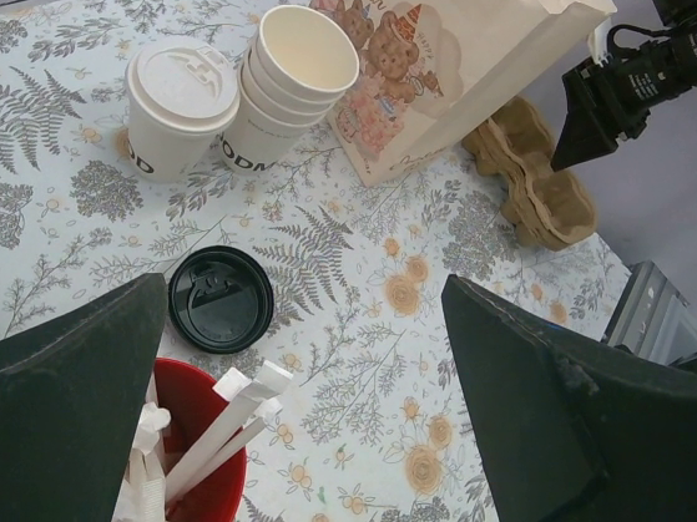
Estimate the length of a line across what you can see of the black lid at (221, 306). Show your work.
Physical size ≈ 9.2 cm
Edge pixels: (221, 246), (221, 353)
Apparent size = 353 - 246 = 107 px
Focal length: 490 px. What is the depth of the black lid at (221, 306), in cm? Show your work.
Distance from the camera = focal length · physical size / apparent size = 490 · 9.2 / 107 = 42.1 cm
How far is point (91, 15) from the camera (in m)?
0.511
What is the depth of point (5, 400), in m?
0.071
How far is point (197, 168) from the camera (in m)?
0.489
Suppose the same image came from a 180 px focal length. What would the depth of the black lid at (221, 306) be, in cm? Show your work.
Distance from the camera = focal length · physical size / apparent size = 180 · 9.2 / 107 = 15.5 cm
